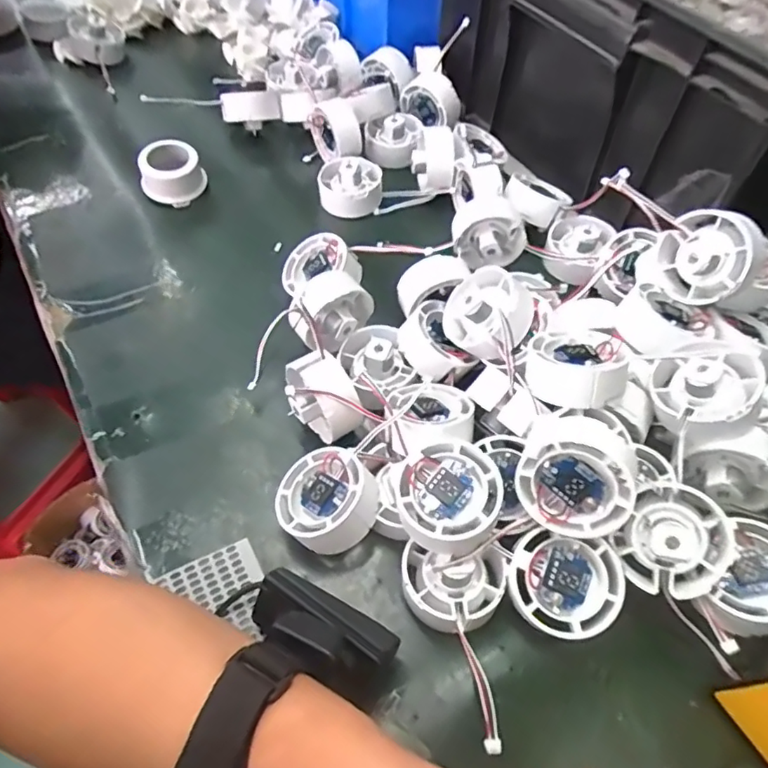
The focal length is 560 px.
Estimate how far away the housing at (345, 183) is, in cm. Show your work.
Edge pixels: (317, 186), (382, 186)
Physical span ~ 5.6 cm
Span in the image = 382 - 317 = 65 px
Depth = focal length * physical span / span in the image = 560 * 5.6 / 65 = 48.2 cm
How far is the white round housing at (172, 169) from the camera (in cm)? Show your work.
Edge pixels: (140, 174), (206, 174)
Physical span ~ 5.8 cm
Span in the image = 206 - 140 = 66 px
Depth = focal length * physical span / span in the image = 560 * 5.8 / 66 = 49.2 cm
